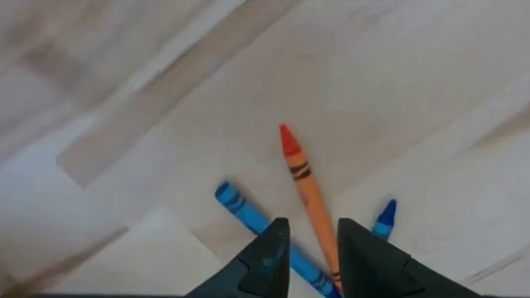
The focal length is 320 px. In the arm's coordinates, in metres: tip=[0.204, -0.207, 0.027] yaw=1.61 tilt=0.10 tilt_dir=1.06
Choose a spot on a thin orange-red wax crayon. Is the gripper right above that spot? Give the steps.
Thin orange-red wax crayon: pixel (307, 197)
Going straight down, the gripper lands at: (302, 187)
Offset right in the image ≈ 0.002 m
Offset up in the image ≈ -0.006 m
Image right, in the arm's axes = (cos(yaw), sin(yaw)) = (cos(1.61), sin(1.61)) = (-0.039, 0.999)
Image up, in the arm's axes = (-sin(yaw), cos(yaw)) = (-0.999, -0.039)
Move = offset right × image right + offset up × image up = 0.002 × (-0.039, 0.999) + (-0.006) × (-0.999, -0.039) = (0.006, 0.002) m
Goal = tip + move = (0.204, -0.207) + (0.006, 0.002) = (0.210, -0.205) m
Length of the move = √(0.006² + 0.002²) = 0.006 m
Lined up (within 0.02 m)? 0.006 < 0.02, so yes
